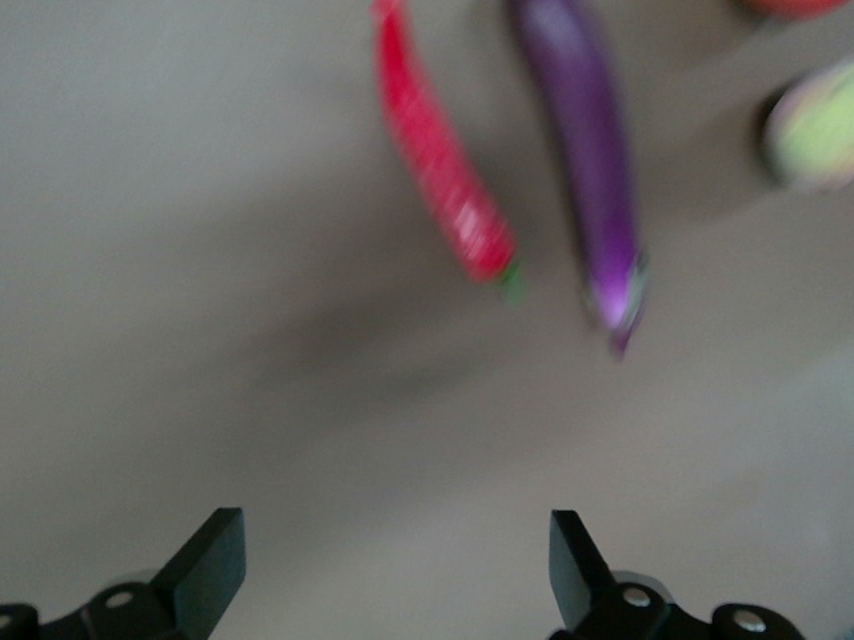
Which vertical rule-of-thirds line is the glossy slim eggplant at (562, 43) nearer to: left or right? Right.
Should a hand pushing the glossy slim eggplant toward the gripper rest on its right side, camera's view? Yes.
